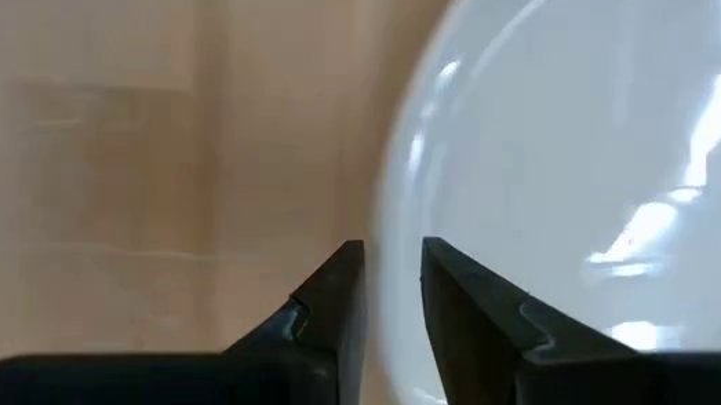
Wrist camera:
Tell me the distance from the viewpoint to pixel <710, 335>.

The depth is 0.189 m.

the camera and pixel <539, 79> less than 0.07 m apart?

Nope

depth from camera for pixel <48, 44>

About 0.108 m.

Can you tell if pixel <259, 8> is more than 0.24 m away from the camera?

Nope

What depth does the camera see pixel <10, 210> at?

The camera is 0.113 m from pixel <10, 210>.

what depth is pixel <203, 62> at

The depth is 0.121 m.

what is distance of pixel <181, 76> to the camera

0.120 m or so.

